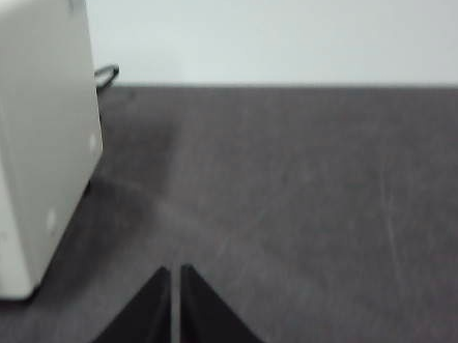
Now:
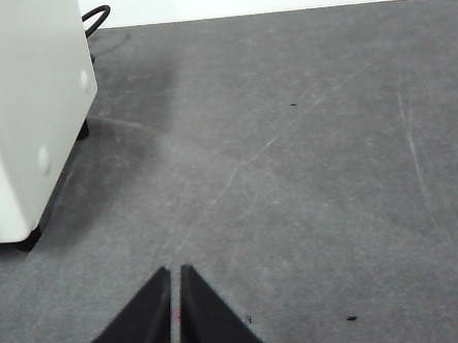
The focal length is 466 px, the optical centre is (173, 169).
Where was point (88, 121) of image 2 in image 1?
[91, 180]
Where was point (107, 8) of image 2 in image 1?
[117, 69]
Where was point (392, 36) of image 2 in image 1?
[378, 120]
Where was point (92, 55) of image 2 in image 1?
[100, 113]
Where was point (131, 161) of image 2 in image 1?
[129, 222]
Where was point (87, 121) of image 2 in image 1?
[91, 180]
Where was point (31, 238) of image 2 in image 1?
[32, 295]
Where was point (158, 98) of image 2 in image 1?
[158, 161]
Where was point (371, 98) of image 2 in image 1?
[356, 181]
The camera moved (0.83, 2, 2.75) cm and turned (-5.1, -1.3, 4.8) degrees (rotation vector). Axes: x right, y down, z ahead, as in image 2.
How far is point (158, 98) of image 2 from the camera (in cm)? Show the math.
Match in image 1: (158, 161)
Lens distortion: small
With the camera's turn undone = (158, 161) rotated by (5.1, 1.3, -4.8) degrees = (166, 120)
Shift in y = 120 − 98 = 22 px
Pixels from centre = 120 − 169 = -49 px
Depth = (focal length × move down − pixels from centre × move ahead) ÷ shift = (466 × 2 − (-49) × 2.75) ÷ 22 = (932 − (-134.75)) ÷ 22 = 1066.75 ÷ 22 = 48.5 cm
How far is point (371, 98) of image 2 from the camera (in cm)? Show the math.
Match in image 1: (356, 181)
Lens distortion: small
With the camera's turn undone = (356, 181) rotated by (5.1, 1.3, -4.8) degrees = (368, 123)
Shift in y = 123 − 98 = 25 px
Pixels from centre = 123 − 169 = -46 px
Depth = (focal length × move down − pixels from centre × move ahead) ÷ shift = (466 × 2 − (-46) × 2.75) ÷ 25 = (932 − (-126.5)) ÷ 25 = 1058.5 ÷ 25 = 42.3 cm
